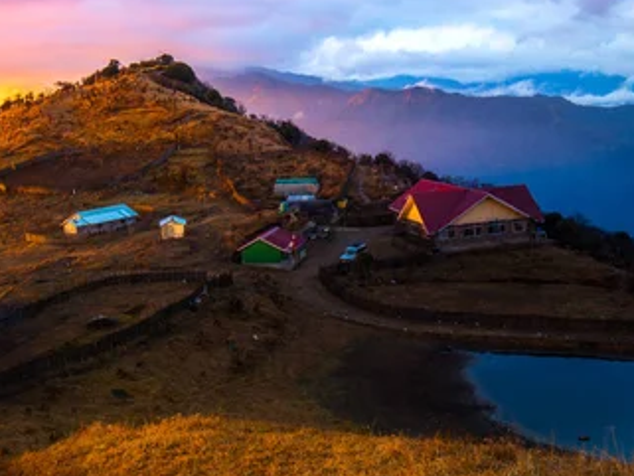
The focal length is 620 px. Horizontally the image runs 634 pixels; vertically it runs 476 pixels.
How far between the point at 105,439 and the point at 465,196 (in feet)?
143

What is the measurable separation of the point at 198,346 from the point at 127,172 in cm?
5210

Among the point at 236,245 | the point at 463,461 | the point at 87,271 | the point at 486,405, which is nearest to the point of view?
the point at 463,461

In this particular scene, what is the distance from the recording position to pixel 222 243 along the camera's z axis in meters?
55.3

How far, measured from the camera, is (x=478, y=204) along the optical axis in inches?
2136

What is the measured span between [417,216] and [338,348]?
22824 mm

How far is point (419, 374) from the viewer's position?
33658 millimetres

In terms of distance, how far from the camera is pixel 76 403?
24.9m

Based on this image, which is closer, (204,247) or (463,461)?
(463,461)

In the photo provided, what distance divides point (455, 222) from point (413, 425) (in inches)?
1157

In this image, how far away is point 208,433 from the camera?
52.8 feet

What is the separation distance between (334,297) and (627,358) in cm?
1974

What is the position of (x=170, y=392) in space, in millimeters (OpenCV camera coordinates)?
(-6163, 6606, 27642)

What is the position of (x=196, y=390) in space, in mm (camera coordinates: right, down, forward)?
(-5250, 6759, 28526)

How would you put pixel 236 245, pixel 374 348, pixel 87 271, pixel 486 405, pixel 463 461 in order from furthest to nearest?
pixel 236 245 → pixel 87 271 → pixel 374 348 → pixel 486 405 → pixel 463 461

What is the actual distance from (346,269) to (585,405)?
22.2m

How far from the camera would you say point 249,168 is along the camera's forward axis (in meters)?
80.1

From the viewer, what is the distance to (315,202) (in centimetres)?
6634

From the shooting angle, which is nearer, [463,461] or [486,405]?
[463,461]

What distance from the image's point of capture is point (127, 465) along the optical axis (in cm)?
1439

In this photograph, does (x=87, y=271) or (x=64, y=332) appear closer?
(x=64, y=332)

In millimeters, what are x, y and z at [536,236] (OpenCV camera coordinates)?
(20830, -162, 57120)

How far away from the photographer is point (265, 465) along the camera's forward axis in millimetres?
13139
